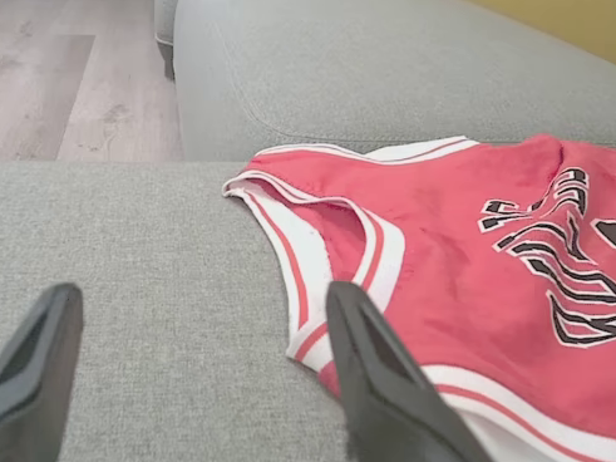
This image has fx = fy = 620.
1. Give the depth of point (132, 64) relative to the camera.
188.2 cm
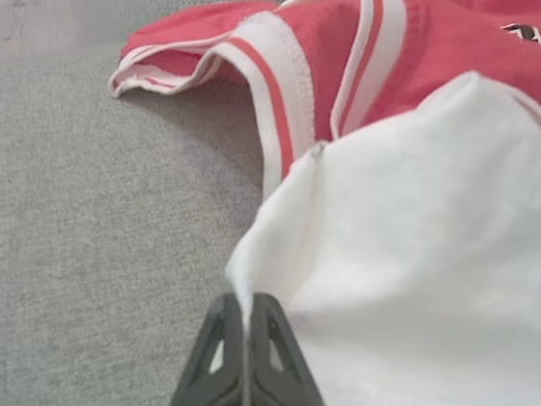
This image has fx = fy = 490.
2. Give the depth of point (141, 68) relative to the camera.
21.3 cm
